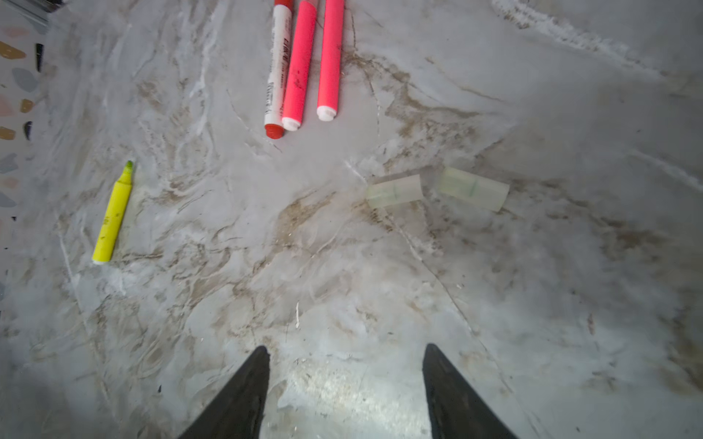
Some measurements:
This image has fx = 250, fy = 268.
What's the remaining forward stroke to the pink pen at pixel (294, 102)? About 15.5 centimetres
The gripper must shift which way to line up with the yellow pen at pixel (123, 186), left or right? Left
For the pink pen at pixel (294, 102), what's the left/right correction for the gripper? 3.9 centimetres left
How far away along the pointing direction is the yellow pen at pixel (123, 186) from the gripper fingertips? About 21.8 centimetres
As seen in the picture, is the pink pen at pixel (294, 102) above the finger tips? Yes
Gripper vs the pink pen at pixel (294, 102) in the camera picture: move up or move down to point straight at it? Up
